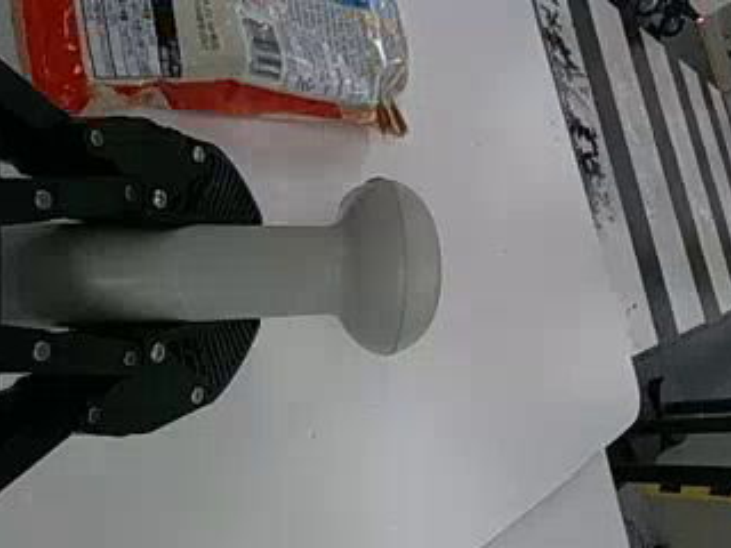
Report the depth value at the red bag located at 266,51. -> 9.8 inches
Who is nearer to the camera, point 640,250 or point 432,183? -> point 432,183
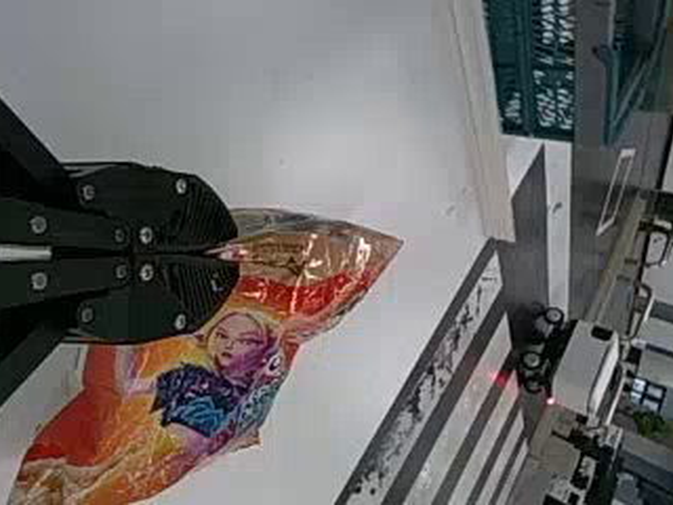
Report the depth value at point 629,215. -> 271.3 inches
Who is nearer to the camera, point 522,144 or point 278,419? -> point 278,419
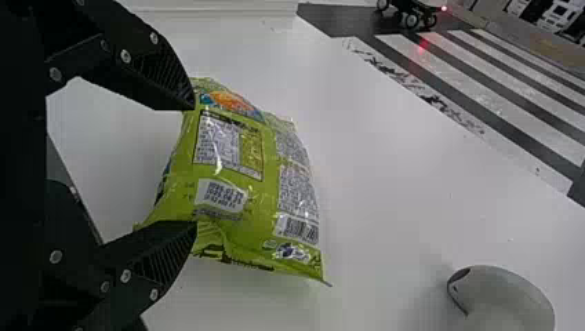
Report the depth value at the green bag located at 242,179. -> 9.2 inches
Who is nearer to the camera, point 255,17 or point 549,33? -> point 255,17
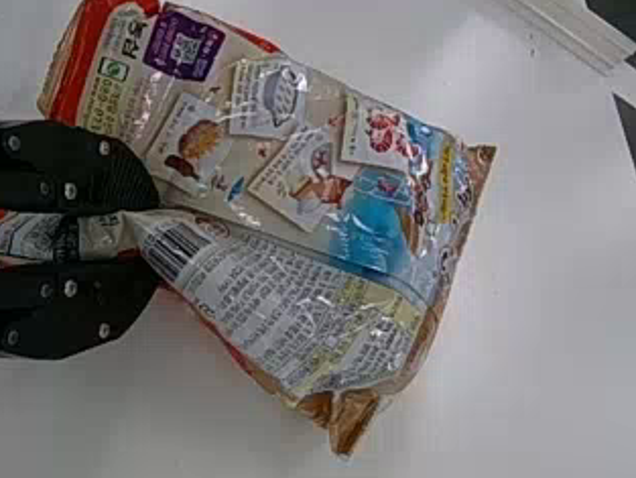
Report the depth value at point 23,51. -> 8.6 inches
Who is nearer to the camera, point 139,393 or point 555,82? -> point 139,393
